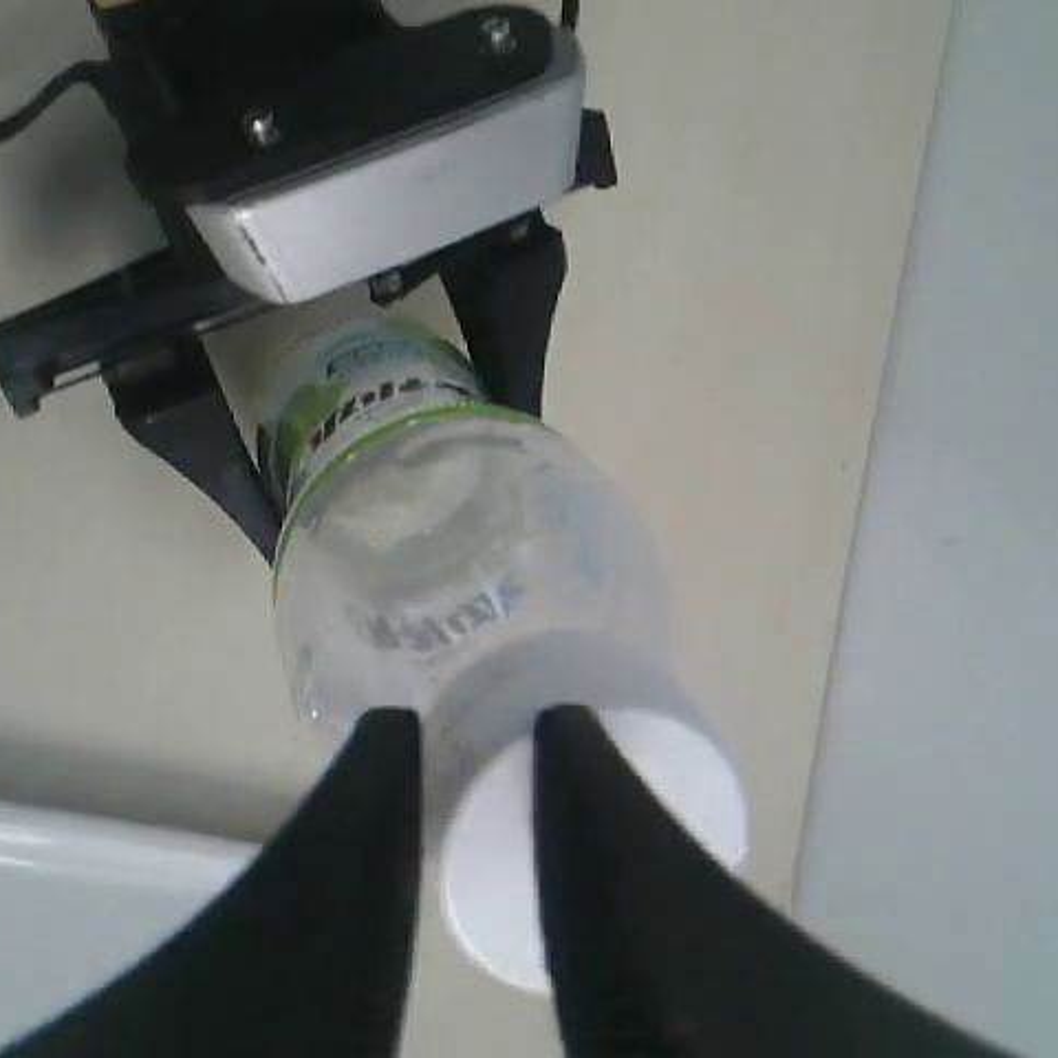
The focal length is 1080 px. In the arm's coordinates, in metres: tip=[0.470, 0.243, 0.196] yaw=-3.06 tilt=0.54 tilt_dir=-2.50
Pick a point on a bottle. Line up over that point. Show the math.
Bottle: at (470, 583)
Where the gripper would land: (484, 792)
Error right in the image ≈ 0.014 m
Error up in the image ≈ 0.018 m
Image right, in the arm's axes = (cos(yaw), sin(yaw)) = (cos(-3.06), sin(-3.06)) = (-0.997, -0.082)
Image up, in the arm's axes = (-sin(yaw), cos(yaw)) = (0.082, -0.997)
Move = error right × image right + error up × image up = 0.014 × (-0.997, -0.082) + 0.018 × (0.082, -0.997) = (-0.012, -0.019) m
New position = tip + move = (0.470, 0.243) + (-0.012, -0.019) = (0.458, 0.224) m
Length of the move = √((-0.012)² + (-0.019)²) = 0.022 m
Lined up before the move (within 0.02 m)? 0.022 ≥ 0.02, so no
